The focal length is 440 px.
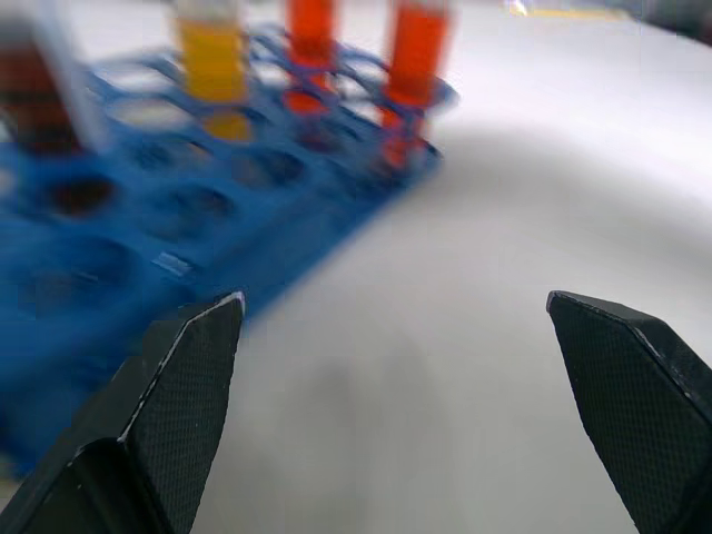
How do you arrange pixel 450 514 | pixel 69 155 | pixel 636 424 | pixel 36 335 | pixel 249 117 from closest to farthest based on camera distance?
pixel 636 424 < pixel 36 335 < pixel 450 514 < pixel 69 155 < pixel 249 117

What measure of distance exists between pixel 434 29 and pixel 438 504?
0.624 ft

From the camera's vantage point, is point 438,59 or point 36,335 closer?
point 36,335

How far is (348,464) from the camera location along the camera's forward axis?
130 mm

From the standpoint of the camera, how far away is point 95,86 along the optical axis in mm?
187

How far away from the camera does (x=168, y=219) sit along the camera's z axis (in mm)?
136

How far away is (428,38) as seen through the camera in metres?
0.200

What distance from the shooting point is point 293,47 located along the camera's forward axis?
0.237 metres

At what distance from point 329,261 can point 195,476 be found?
12.7 centimetres

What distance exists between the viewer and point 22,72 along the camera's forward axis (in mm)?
126

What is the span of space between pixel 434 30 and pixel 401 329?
0.135m

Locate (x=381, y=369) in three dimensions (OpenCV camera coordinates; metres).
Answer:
(0.009, 0.035, 0.155)

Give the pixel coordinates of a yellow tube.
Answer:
(210,56)

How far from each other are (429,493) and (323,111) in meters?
0.158

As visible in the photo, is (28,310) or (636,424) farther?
(28,310)

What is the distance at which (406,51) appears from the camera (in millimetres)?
205

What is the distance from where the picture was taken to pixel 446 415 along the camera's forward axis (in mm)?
145

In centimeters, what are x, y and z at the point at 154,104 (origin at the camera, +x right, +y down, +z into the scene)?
(-8.6, -7.2, 18.9)
